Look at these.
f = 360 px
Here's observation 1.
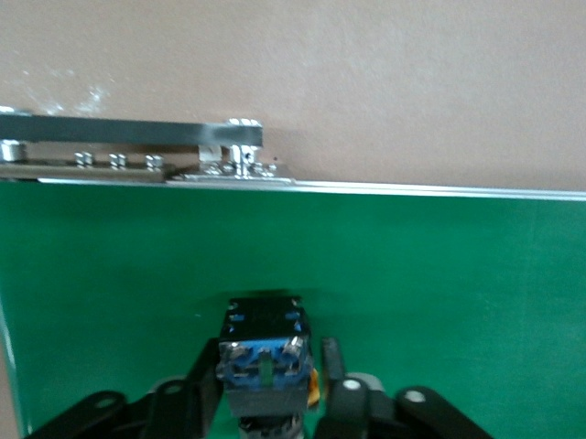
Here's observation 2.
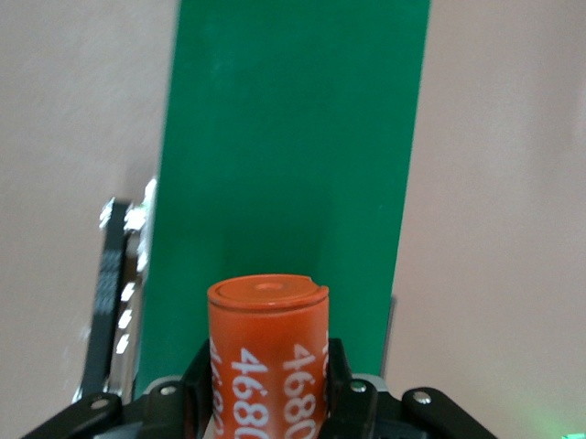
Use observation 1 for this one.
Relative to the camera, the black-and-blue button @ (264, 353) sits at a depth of 0.13 m.
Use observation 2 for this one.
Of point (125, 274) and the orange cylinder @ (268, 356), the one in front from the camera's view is the orange cylinder @ (268, 356).
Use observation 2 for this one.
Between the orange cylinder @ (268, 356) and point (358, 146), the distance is 0.14 m.
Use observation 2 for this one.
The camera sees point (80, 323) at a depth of 0.24 m.
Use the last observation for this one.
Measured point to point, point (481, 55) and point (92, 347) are 0.39 m apart.
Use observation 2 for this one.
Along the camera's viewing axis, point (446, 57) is 0.32 m out.
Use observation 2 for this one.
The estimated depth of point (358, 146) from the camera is 0.21 m.
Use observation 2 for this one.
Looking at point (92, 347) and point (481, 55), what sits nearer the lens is point (92, 347).
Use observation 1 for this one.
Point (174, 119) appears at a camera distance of 0.21 m.
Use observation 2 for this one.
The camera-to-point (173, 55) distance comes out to 0.18 m.
